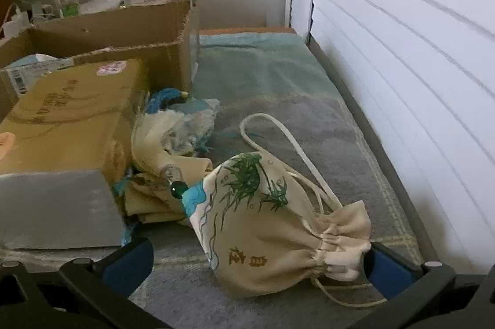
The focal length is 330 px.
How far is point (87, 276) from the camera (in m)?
0.075
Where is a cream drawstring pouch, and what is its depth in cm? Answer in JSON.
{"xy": [264, 239], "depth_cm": 13.8}
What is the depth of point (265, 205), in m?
0.136
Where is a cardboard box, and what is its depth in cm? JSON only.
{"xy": [42, 177], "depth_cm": 13.0}
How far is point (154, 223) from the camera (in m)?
0.180
